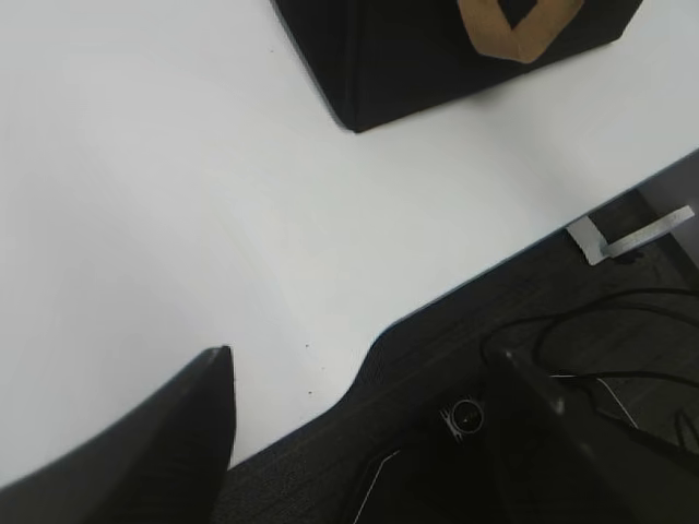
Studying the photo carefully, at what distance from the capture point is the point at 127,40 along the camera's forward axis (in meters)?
0.34

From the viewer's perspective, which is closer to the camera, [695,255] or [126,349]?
[126,349]

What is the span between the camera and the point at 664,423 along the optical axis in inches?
45.30

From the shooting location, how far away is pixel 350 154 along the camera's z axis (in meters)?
0.33

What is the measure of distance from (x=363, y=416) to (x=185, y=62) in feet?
2.81

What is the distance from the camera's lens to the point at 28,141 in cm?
30.7

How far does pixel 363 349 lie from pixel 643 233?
3.654ft

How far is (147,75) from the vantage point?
333 millimetres

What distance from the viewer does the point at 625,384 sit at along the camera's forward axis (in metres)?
1.17

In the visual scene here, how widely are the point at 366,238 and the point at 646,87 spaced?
0.24 meters

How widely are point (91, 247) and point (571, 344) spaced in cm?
112.0

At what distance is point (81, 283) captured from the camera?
0.919 ft

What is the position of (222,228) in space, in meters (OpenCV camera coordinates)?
(-0.071, -0.009, 0.300)

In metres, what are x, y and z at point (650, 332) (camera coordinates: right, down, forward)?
(0.678, 0.199, 1.222)

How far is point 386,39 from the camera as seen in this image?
282 mm

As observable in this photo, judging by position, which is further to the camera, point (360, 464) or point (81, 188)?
point (360, 464)

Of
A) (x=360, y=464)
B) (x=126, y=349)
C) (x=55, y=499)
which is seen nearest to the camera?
(x=55, y=499)

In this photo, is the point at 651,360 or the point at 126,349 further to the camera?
the point at 651,360

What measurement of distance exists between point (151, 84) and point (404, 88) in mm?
154

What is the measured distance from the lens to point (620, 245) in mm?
1219

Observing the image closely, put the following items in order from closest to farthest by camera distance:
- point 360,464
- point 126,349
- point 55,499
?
point 55,499
point 126,349
point 360,464

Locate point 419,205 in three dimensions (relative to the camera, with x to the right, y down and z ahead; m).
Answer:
(0.042, -0.023, 0.318)

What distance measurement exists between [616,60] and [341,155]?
0.22 meters
